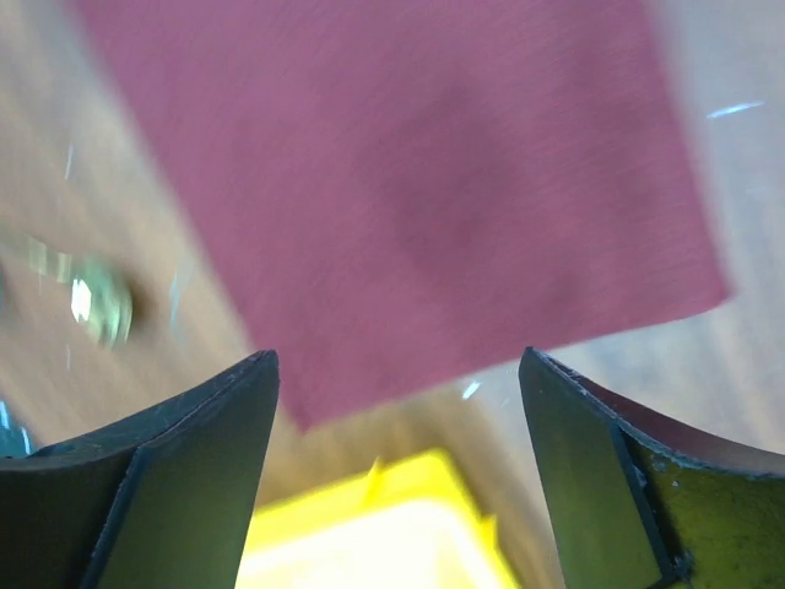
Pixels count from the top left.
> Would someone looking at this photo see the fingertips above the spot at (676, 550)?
Yes.
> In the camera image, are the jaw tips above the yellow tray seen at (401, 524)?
Yes.
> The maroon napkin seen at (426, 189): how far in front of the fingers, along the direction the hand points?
Around 11.3 centimetres.
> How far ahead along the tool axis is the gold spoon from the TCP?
Around 8.8 centimetres.
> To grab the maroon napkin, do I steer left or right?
Right.
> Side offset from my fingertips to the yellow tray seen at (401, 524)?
0.1 centimetres to the right.
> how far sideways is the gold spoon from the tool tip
16.7 centimetres to the left.
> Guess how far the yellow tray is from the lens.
Around 22.5 centimetres.
